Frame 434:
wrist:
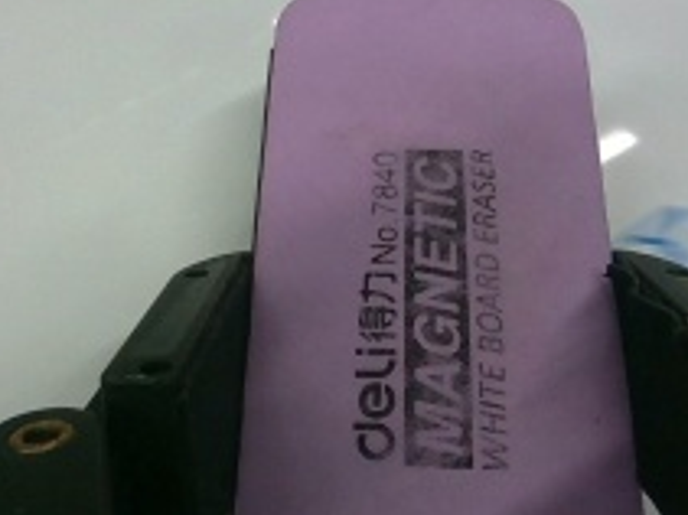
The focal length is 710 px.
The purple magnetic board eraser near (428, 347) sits 8.5 centimetres from the camera.
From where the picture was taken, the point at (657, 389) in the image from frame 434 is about 7.7 centimetres away.
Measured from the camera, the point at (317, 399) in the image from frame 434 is 8.3 centimetres away.
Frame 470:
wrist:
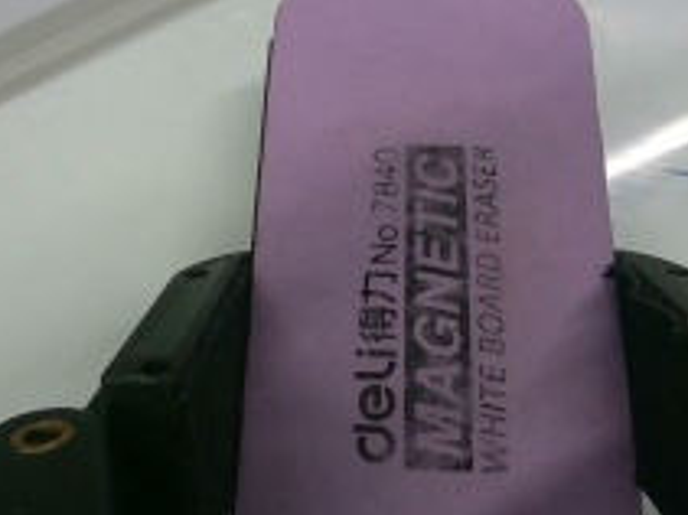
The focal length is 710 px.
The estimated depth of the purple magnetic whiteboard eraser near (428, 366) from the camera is 8.4 centimetres.
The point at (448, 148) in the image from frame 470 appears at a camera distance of 9.5 centimetres.
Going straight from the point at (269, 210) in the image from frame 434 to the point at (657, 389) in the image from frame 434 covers 5.2 centimetres.
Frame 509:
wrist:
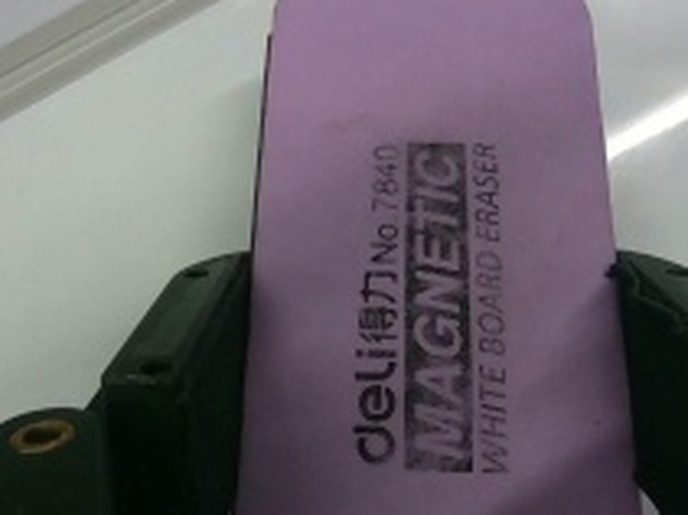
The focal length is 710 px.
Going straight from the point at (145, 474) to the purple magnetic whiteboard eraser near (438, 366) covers 3.5 centimetres.
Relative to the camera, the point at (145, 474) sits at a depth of 6.9 centimetres.
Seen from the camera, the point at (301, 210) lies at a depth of 9.2 centimetres.
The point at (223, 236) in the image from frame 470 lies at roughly 13.8 centimetres from the camera.
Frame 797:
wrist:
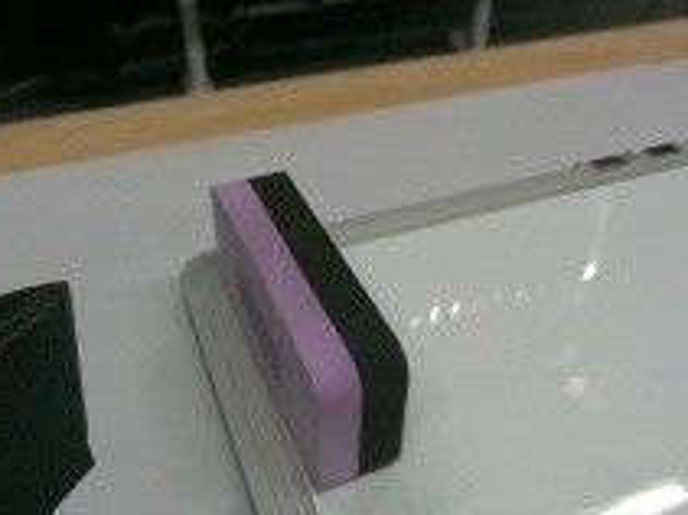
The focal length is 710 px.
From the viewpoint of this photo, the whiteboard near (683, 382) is 24.8 centimetres away.
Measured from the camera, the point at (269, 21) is 214.0 centimetres away.
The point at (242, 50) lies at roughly 198.7 centimetres from the camera.
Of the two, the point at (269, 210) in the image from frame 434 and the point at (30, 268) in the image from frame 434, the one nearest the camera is the point at (269, 210) in the image from frame 434.
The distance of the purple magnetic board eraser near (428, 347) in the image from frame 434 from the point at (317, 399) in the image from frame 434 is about 1.5 centimetres.
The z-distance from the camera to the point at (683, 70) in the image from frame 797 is 46.3 centimetres.
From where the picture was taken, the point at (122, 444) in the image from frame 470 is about 6.8 centimetres away.
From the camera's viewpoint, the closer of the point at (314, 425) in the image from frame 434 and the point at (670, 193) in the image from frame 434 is the point at (314, 425) in the image from frame 434.
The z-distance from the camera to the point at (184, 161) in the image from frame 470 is 14.6 centimetres.
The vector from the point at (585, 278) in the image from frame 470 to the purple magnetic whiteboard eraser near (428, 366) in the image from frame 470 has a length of 2.3 centimetres.
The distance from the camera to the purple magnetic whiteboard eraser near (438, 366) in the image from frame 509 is 8.4 centimetres.
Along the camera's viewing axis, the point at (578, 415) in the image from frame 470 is 8.1 centimetres out.
